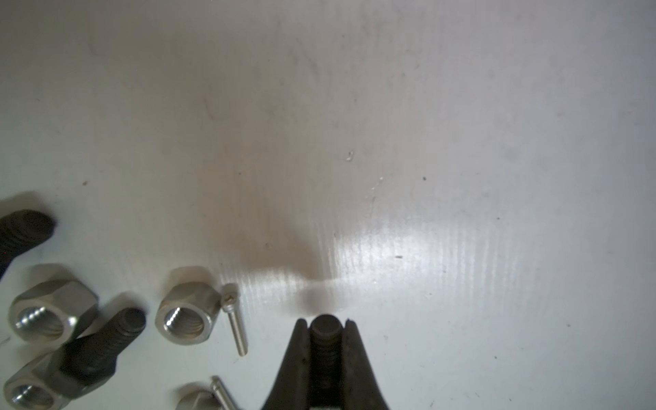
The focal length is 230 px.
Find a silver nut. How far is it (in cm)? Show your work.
Location: (185, 318)
Endpoints: (162, 301), (214, 324)
Size in the image = sqrt((214 - 162)^2 + (324 - 301)^2) = 57 px
Actual size: about 2.4 cm
Depth = focal length * actual size / size in the image = 230 * 2.4 / 57 = 9.7 cm
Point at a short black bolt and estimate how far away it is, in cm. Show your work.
Location: (101, 347)
Endpoints: (99, 329), (118, 353)
Size in the image = sqrt((118 - 99)^2 + (353 - 329)^2) = 31 px
Actual size: about 1.3 cm
Depth = focal length * actual size / size in the image = 230 * 1.3 / 31 = 9.6 cm
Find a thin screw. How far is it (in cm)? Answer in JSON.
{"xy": [231, 298], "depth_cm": 11.3}
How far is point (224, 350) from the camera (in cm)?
12.5
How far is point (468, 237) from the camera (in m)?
0.115
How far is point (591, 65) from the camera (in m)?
0.094
